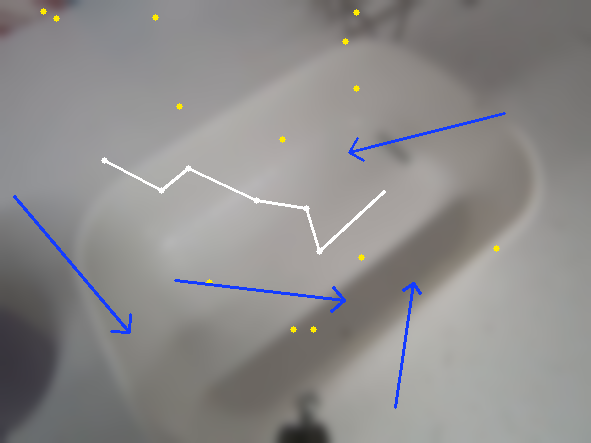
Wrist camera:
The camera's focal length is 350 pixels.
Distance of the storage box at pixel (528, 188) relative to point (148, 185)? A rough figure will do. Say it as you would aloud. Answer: twenty-two centimetres
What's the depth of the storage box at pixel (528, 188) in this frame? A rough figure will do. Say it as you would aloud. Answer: nineteen centimetres
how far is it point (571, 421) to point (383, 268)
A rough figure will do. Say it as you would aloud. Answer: thirteen centimetres
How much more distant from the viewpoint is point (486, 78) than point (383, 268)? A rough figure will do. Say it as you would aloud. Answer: seven centimetres
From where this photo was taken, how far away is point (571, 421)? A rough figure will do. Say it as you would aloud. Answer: nineteen centimetres
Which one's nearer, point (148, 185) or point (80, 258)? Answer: point (80, 258)
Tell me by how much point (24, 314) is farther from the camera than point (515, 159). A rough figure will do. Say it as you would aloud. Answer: five centimetres
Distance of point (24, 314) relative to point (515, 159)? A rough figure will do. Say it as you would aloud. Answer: thirty-three centimetres
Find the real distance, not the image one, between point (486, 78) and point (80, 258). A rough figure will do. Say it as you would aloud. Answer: thirty-four centimetres
